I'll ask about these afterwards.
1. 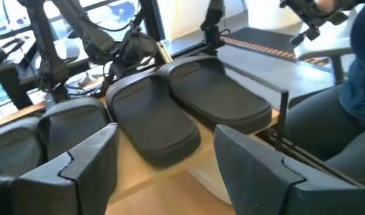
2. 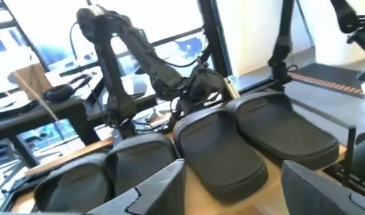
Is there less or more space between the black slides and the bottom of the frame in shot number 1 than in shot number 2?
More.

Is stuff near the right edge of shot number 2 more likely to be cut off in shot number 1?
No.

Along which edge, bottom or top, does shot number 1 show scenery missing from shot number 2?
Bottom.

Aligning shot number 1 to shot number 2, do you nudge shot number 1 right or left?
Right.

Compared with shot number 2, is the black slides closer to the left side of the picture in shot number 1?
Yes.

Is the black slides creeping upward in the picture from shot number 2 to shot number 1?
Yes.

